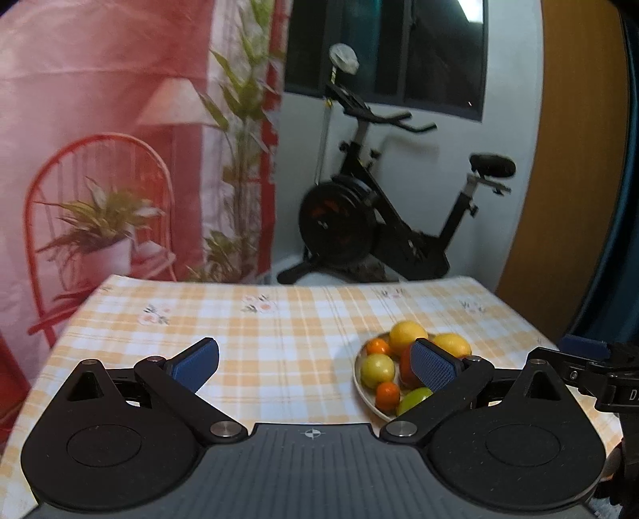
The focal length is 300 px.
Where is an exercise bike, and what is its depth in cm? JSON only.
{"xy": [342, 231], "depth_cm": 150.0}
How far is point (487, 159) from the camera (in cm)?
90.6
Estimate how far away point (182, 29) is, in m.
0.495
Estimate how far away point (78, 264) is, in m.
0.491
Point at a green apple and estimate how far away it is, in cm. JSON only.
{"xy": [378, 368], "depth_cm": 35.1}
